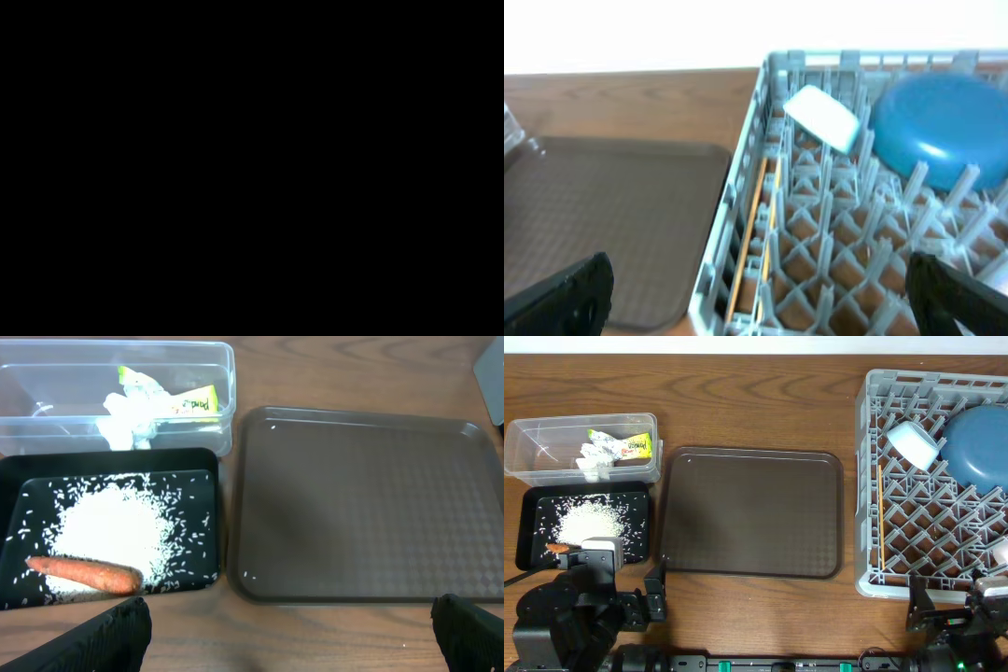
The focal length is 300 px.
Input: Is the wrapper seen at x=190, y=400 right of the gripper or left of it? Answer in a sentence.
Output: In this image, the wrapper seen at x=190, y=400 sits on the gripper's left.
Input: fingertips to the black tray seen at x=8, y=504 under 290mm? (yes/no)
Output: no
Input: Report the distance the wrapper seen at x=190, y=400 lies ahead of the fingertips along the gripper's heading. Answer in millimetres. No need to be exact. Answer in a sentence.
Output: Measured along the approach axis, the fingertips are short of the wrapper seen at x=190, y=400 by 410mm.
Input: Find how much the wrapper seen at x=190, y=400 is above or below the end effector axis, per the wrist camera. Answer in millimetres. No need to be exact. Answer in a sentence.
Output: The up/down move of the end effector in its own frame that lines it up with the wrapper seen at x=190, y=400 is 11mm up.
